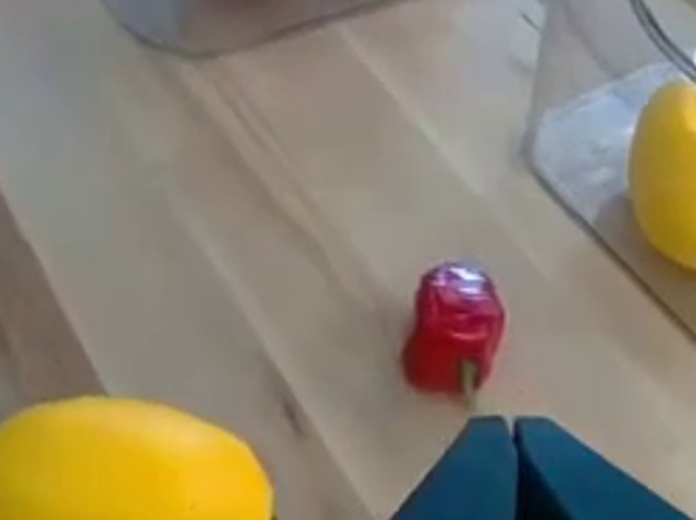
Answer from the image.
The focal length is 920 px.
[request] will need to grip the small red pepper at (451, 351), how wide is it
[reply] Around 24 mm, I'd say.
[request] How long is the small red pepper at (451, 351) from one end to the other?
[reply] Approximately 37 mm.
[request] Which is further into the scene, the lemon at (103, 495) or the small red pepper at (451, 351)?
[reply] That's the small red pepper.
